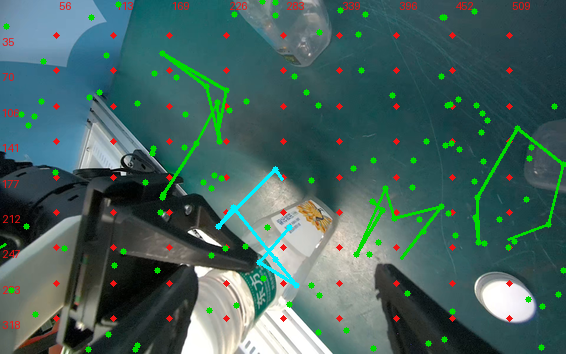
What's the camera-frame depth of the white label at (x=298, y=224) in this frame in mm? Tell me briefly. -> Roughly 189mm.
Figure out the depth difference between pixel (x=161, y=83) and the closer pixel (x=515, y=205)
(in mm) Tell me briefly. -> About 196mm further away.
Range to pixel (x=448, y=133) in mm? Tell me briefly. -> It's roughly 215mm from the lens.
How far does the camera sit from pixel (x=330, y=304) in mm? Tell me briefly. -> About 275mm from the camera.
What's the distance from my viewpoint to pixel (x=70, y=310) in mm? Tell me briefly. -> Depth: 118mm.
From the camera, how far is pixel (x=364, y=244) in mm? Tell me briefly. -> It's 254mm away.
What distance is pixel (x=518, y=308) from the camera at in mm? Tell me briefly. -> Around 193mm.
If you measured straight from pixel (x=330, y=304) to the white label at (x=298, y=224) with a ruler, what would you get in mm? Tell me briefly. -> Estimated: 163mm.
